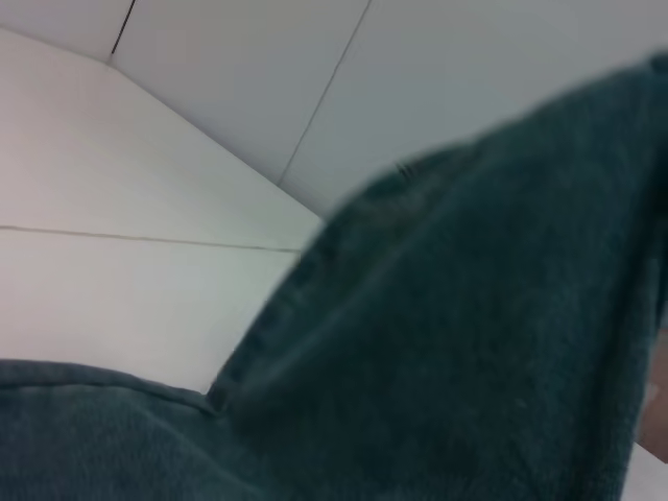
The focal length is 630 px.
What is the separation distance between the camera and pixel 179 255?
47.2cm

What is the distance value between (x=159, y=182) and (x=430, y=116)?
0.336 m

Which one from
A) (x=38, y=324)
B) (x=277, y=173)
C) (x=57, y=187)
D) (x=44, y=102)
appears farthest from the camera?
(x=277, y=173)

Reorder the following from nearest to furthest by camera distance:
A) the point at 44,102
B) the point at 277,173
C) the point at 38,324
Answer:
1. the point at 38,324
2. the point at 44,102
3. the point at 277,173

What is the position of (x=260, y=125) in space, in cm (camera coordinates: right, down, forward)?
(-9.4, -18.0, 89.4)

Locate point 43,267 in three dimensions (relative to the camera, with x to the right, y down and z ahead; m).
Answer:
(-0.159, 0.008, 0.360)

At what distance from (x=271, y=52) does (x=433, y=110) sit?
25.8 centimetres

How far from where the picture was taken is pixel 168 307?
0.390 meters

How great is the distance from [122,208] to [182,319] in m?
0.157

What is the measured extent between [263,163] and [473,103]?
30.4 cm

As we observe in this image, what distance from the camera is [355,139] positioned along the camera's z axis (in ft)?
2.673

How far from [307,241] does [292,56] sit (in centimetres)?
31.2

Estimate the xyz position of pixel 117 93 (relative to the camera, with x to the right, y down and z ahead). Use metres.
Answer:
(-0.289, -0.222, 0.886)

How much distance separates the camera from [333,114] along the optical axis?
0.831m

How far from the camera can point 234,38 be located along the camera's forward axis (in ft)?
2.990

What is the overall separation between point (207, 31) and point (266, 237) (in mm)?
456

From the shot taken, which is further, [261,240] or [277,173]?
[277,173]

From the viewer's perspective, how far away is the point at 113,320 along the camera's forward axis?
346 millimetres

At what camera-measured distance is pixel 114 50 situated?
1042mm

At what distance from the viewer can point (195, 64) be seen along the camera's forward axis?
95.2 centimetres

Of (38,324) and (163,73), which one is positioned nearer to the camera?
(38,324)

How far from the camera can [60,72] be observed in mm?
824

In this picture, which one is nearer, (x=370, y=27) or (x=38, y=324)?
(x=38, y=324)
